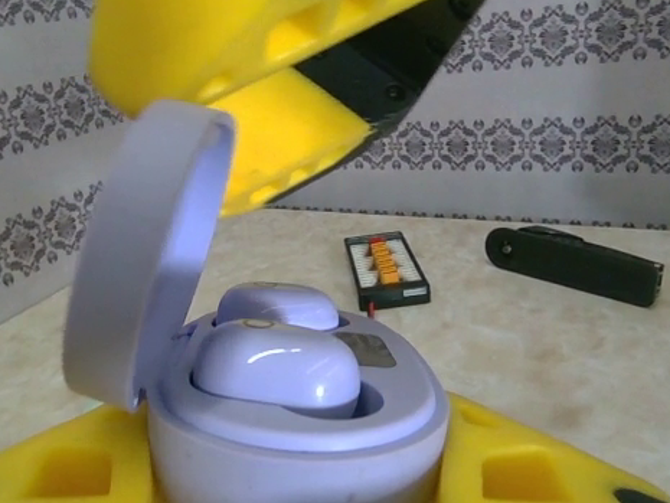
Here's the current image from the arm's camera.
Q: Next: the surface at (628, 258) or the surface at (381, 366), which is closer to the camera? Tell me briefly.
A: Closer: the surface at (381, 366)
Q: For this image, determine the depth of the surface at (541, 443). Report lengths in inches. Tell me briefly.
A: The depth is 2.9 inches.
Q: Could you check if the surface at (288, 98) is closer to the camera than 9 inches?
A: yes
Q: Estimate the distance between the camera and the surface at (637, 100). Report lengths in inches. Tell me briefly.
A: That's 26.3 inches.
Q: closer one? the surface at (48, 307) / the surface at (533, 310)
Tell me briefly.
A: The nearer one is the surface at (533, 310).
Q: Estimate, in the real 3D scene, the distance from the surface at (637, 100) to the surface at (381, 366). Report lengths in inches. Tell me briefly.
A: 27.8 inches or so.
Q: Please determine how far apart the surface at (628, 258) and the surface at (288, 98) are. Report lengths in inches. Tell me briefly.
A: 17.3 inches or so.
Q: Between the surface at (541, 443) and the surface at (533, 310), what's the distance (inches)? Tell me briefly.
A: Roughly 18.2 inches in a straight line.
